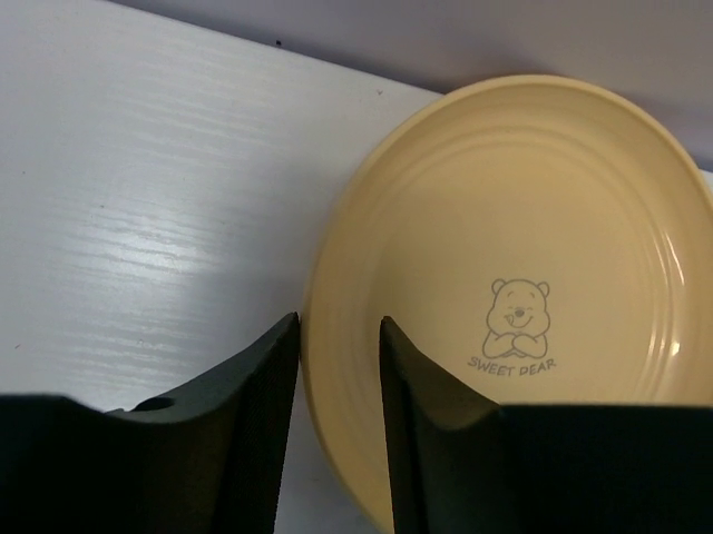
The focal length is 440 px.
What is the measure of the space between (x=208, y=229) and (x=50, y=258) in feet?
0.178

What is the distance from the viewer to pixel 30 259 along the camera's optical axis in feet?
0.491

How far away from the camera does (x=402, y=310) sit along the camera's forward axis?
17.4 cm

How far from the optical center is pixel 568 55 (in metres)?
0.157

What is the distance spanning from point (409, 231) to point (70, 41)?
0.457 feet

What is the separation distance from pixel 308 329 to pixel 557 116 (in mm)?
129

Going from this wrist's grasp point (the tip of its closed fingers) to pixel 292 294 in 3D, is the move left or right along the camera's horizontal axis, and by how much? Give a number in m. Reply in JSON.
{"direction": "left", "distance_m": 0.019}

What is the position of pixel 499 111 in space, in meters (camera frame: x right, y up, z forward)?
(0.056, 0.061, 0.166)

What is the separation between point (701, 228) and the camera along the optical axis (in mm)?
189

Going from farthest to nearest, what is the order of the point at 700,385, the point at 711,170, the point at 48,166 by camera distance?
the point at 711,170 → the point at 700,385 → the point at 48,166

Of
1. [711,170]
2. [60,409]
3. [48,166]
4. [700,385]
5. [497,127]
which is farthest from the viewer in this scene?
[711,170]

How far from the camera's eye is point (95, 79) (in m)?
0.153

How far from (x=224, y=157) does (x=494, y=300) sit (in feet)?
0.404

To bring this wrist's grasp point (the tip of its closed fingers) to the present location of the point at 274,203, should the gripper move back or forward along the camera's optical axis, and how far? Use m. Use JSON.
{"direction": "forward", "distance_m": 0.019}

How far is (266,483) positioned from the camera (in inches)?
4.07

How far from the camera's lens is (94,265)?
0.154 m

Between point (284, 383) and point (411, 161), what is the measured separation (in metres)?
0.093

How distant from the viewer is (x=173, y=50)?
0.521 ft

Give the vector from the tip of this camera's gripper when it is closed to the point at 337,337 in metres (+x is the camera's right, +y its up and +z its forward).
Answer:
(-0.001, -0.008, 0.015)

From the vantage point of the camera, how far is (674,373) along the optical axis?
0.197m

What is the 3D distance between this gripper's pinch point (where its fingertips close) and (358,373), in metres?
0.030

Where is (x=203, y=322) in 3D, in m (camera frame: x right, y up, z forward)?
(-0.057, -0.020, 0.163)

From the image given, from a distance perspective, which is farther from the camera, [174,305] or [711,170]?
[711,170]

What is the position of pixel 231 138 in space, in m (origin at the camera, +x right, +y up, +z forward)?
(-0.047, 0.050, 0.164)

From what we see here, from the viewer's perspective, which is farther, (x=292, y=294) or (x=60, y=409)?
(x=292, y=294)

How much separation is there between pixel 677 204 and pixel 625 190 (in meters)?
0.023

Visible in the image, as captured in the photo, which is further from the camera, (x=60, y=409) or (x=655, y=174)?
(x=655, y=174)
